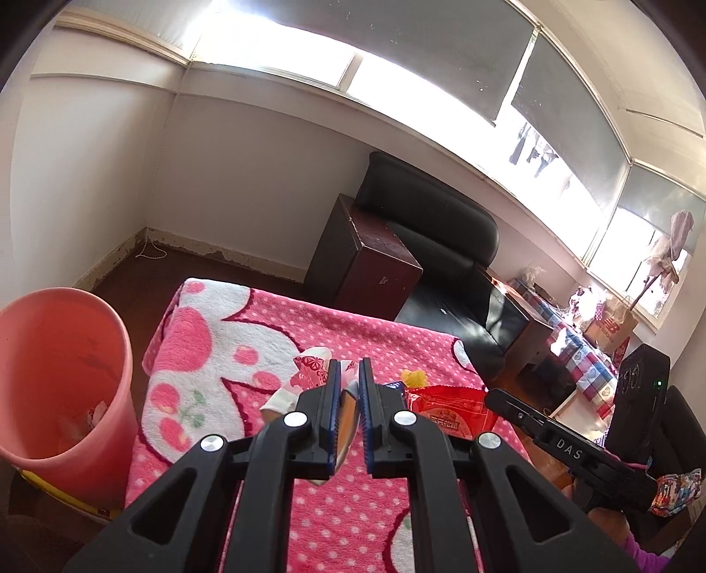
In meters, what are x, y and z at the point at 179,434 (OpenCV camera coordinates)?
(-0.153, 0.120, 0.185)

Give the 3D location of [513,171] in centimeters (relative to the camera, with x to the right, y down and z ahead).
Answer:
(100.4, -79.5, 132.7)

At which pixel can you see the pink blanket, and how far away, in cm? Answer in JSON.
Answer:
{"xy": [274, 325], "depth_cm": 37.2}

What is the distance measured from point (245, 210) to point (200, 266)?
364 mm

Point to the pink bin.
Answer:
[58,388]

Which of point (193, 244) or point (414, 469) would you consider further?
point (193, 244)

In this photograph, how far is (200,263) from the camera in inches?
49.36

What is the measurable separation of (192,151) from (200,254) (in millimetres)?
554

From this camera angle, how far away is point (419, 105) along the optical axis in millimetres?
1084

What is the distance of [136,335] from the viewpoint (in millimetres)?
741

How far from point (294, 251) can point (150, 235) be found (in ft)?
2.732

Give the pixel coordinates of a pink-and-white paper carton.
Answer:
[309, 373]

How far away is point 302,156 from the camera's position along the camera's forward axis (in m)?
1.120

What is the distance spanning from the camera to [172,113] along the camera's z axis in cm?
85.6

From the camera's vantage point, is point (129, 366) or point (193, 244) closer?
point (129, 366)

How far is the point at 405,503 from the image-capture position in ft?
0.719

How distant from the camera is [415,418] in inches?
3.14

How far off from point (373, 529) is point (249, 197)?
133.3cm

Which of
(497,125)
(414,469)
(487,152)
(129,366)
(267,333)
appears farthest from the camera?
(487,152)

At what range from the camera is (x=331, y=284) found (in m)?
0.812
